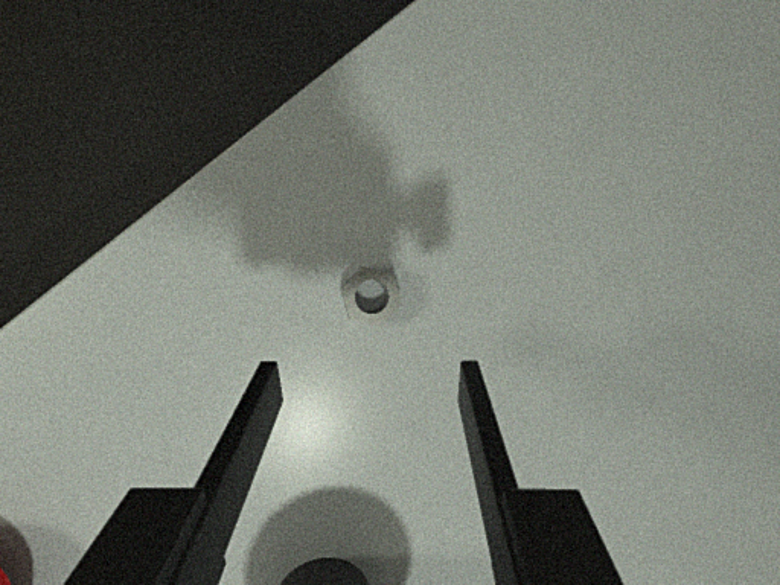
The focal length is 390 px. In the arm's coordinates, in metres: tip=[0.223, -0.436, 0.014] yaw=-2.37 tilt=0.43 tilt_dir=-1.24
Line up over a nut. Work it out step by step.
Nut: at (389, 296)
Going straight down, the gripper lands at: (348, 334)
Error right in the image ≈ 0.023 m
Error up in the image ≈ 0.025 m
Image right, in the arm's axes = (cos(yaw), sin(yaw)) = (cos(-2.37), sin(-2.37)) = (-0.717, -0.697)
Image up, in the arm's axes = (-sin(yaw), cos(yaw)) = (0.697, -0.717)
Move = error right × image right + error up × image up = 0.023 × (-0.717, -0.697) + 0.025 × (0.697, -0.717) = (0.001, -0.034) m
Goal = tip + move = (0.223, -0.436) + (0.001, -0.034) = (0.224, -0.470) m
Length of the move = √(0.001² + (-0.034)²) = 0.034 m
Lined up before moving (within 0.02 m)? 0.034 ≥ 0.02, so no
